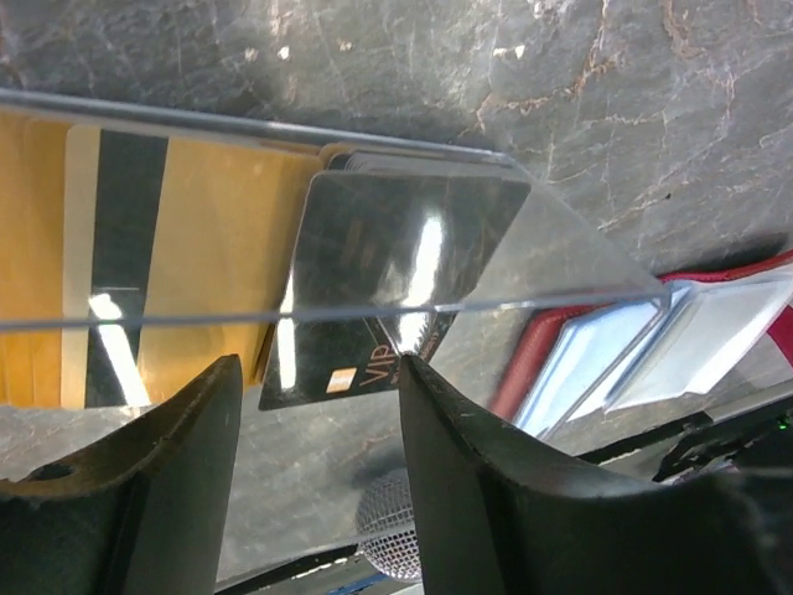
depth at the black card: 150 mm
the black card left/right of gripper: right
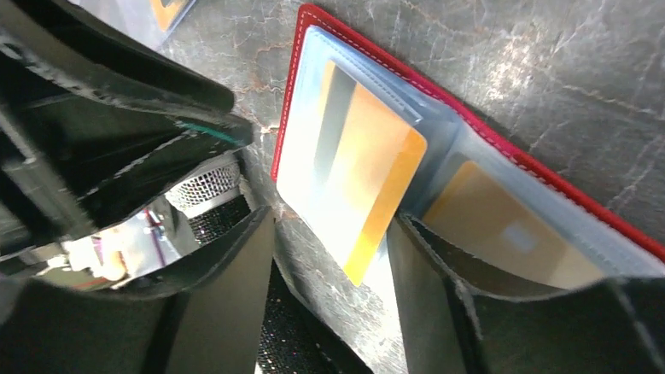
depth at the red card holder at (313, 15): 152 mm
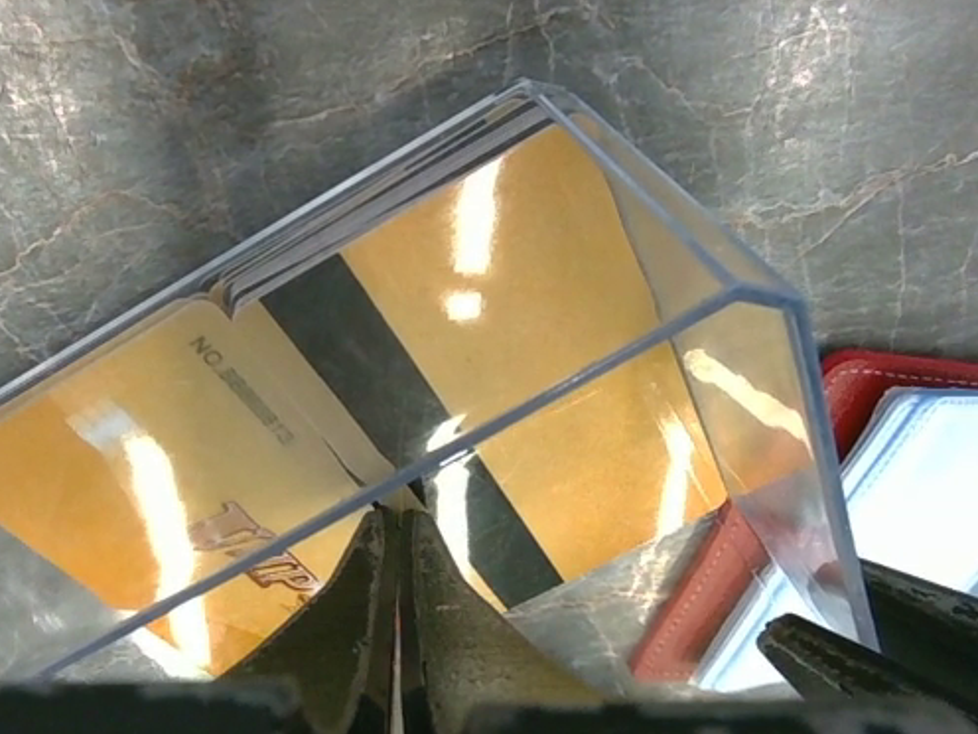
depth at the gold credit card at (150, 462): 140 mm
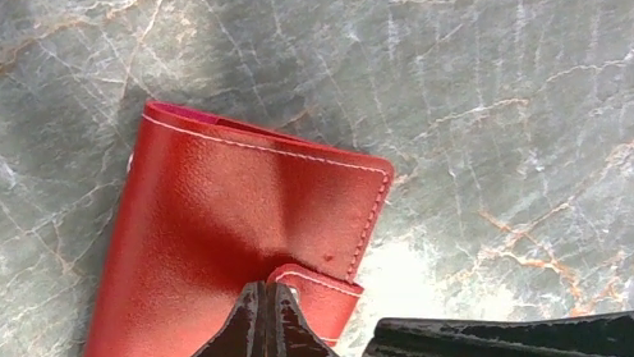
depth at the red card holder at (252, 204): 147 mm
